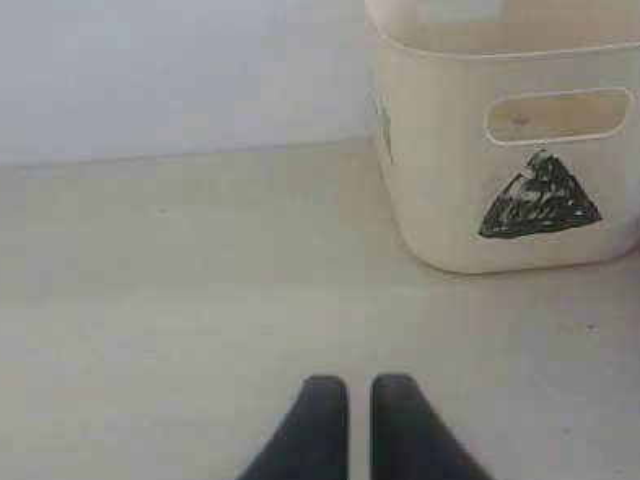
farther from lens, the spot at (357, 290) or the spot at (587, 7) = The spot at (587, 7)
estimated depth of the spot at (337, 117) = 26.8 inches
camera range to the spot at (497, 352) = 16.8 inches
